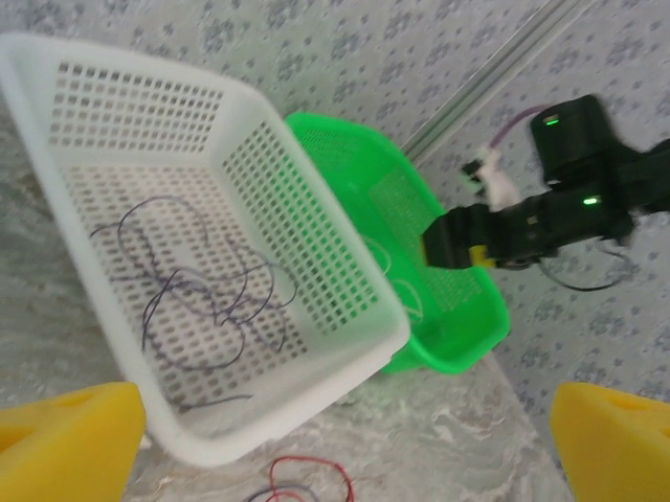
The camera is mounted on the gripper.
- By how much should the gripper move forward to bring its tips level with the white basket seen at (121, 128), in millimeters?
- 344 millimeters
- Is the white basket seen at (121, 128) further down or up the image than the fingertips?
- up
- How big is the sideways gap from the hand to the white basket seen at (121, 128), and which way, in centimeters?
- left 22.1 centimeters
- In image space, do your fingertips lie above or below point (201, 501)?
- above
